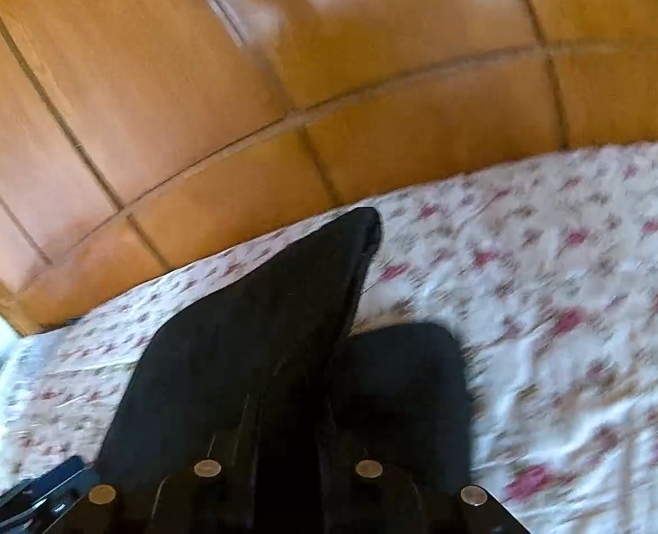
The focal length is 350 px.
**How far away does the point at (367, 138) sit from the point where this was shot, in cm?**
47.3 cm

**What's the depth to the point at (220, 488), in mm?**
66 mm

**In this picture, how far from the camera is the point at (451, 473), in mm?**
138 mm

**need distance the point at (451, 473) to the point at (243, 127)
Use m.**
0.498 m

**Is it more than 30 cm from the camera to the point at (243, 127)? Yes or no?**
yes

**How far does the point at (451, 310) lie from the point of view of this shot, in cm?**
26.8 cm

